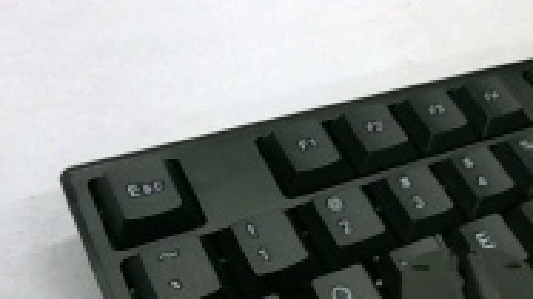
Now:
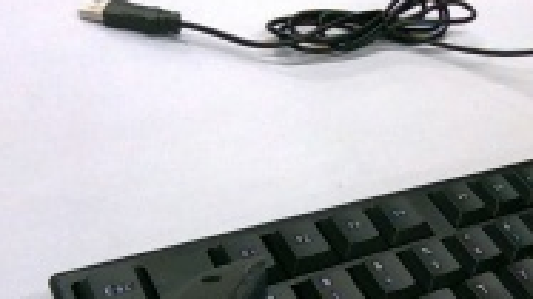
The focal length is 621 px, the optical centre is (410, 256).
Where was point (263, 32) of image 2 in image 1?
out of view
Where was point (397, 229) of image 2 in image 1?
[489, 116]
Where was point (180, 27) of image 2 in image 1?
out of view
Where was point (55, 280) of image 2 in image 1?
[67, 176]
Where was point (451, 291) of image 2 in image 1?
out of view
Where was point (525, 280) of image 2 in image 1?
out of view
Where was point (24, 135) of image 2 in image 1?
out of view
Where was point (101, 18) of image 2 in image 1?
out of view
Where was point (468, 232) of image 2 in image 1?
out of view
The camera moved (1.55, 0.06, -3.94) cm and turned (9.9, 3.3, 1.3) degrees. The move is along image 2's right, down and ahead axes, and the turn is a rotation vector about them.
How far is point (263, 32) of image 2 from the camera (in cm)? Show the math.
In image 1: out of view, so can't triangulate
Depth by eye ≈ 33.1 cm
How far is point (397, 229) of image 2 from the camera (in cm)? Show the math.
In image 1: (489, 116)
Lens distortion: small
With the camera's turn undone = (489, 116) rotated by (-9.9, -3.3, -1.3) degrees = (449, 225)
Disparity in x = 449 - 397 = 52 px
Pixels from centre = 449 - 410 = 39 px
Depth = (focal length * move right - pixels from centre * move ahead) / disparity = (621 * 1.55 - 39 * (-3.94)) / 52 = (962.55 - (-153.66)) / 52 = 1116.21 / 52 = 21.5 cm
